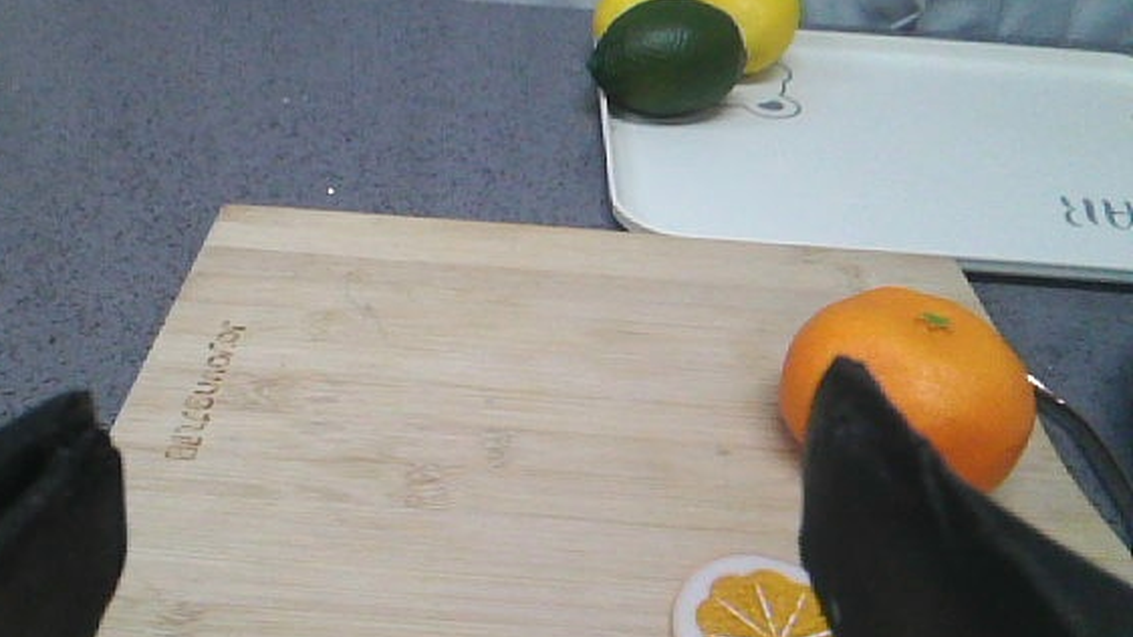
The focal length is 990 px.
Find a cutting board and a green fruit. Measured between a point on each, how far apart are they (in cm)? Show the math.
Cutting board: pixel (440, 454), depth ≈ 32.9 cm
Green fruit: pixel (670, 59), depth ≈ 53.4 cm
Difference across the image ≈ 20.7 cm
Depth difference = 53.4 - 32.9 = 20.5 cm
Straight-line distance = √(difference across the image² + depth difference²) = √(20.7² + 20.5²) = 29.1 cm
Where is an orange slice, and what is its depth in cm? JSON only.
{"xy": [750, 625], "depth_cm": 27.9}
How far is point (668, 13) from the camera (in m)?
0.543
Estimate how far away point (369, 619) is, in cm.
27.8
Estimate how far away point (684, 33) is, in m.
0.535
